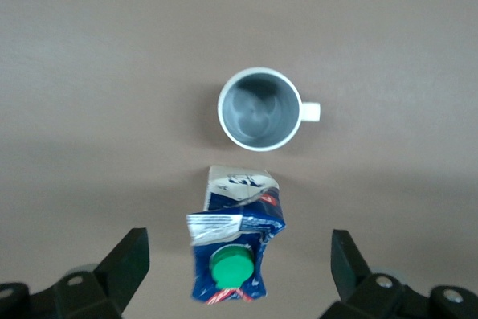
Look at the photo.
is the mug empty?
yes, looks empty
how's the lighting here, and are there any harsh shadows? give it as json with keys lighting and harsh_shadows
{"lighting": "soft and even", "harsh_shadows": false}
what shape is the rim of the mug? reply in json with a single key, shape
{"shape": "round"}
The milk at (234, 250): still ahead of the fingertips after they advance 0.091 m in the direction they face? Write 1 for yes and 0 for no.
0
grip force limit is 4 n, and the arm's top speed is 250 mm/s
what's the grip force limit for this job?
4 n
